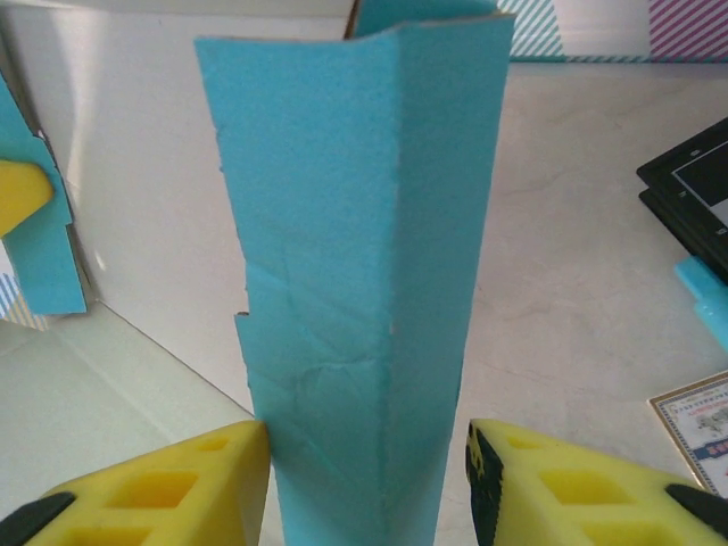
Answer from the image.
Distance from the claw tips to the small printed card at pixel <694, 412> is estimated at 0.314 m.
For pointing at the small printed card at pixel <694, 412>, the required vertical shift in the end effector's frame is down.
